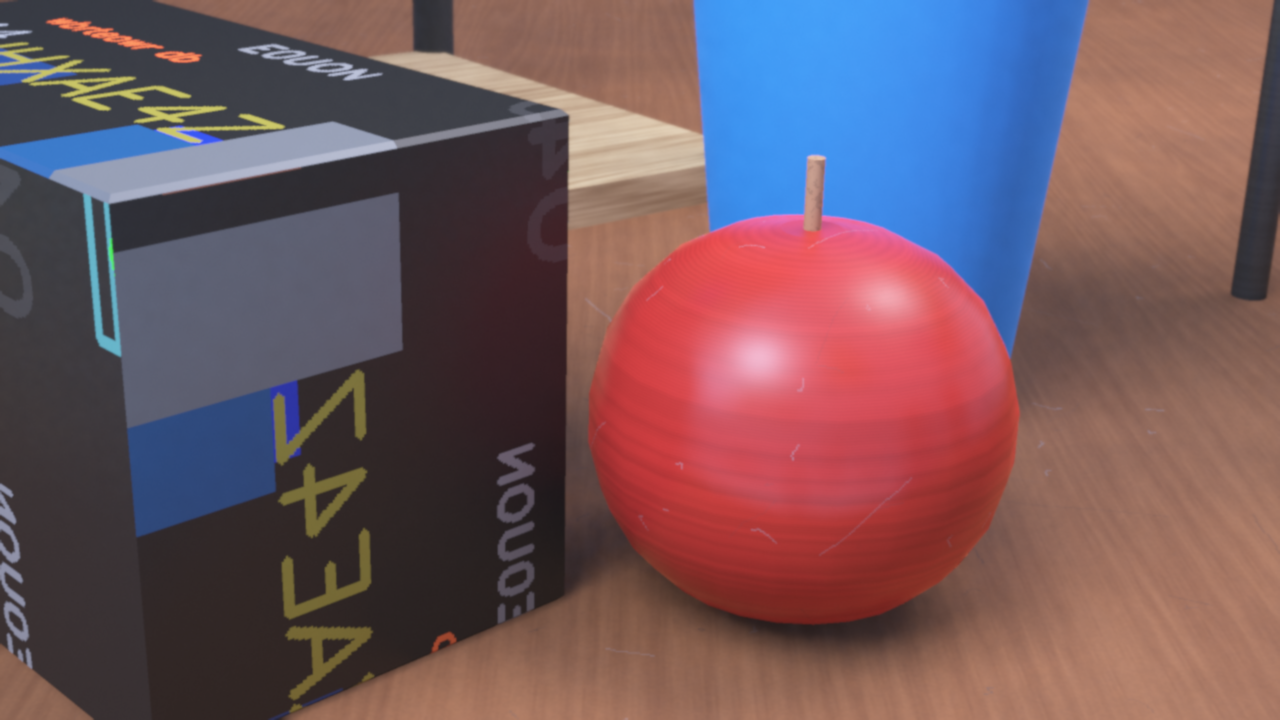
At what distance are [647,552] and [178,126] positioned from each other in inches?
3.36

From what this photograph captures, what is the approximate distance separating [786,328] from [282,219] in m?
0.066

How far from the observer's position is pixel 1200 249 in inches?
17.37

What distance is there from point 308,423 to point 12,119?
54 millimetres

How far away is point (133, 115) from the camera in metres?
0.231

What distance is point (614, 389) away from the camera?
247 mm

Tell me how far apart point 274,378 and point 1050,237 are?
27.4cm

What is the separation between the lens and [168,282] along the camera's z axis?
8.05 inches

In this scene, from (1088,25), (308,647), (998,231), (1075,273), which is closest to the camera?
(308,647)

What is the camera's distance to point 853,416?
0.757 feet

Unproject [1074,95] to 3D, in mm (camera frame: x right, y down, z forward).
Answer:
(145, -88, 603)

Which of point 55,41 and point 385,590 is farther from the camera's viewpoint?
point 55,41

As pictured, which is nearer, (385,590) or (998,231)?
(385,590)

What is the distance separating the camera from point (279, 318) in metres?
0.217

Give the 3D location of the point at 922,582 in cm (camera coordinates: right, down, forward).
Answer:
(3.9, 3.0, 24.7)

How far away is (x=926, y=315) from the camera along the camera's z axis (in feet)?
0.784

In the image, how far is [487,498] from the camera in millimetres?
250

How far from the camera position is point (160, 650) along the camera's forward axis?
0.218 m

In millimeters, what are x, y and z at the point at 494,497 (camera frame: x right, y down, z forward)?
(-20, 19, 251)

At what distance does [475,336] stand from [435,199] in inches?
0.83

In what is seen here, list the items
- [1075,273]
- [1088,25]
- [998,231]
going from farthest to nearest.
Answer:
1. [1088,25]
2. [1075,273]
3. [998,231]

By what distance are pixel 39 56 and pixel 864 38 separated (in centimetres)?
12.7

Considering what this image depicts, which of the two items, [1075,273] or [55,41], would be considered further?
[1075,273]
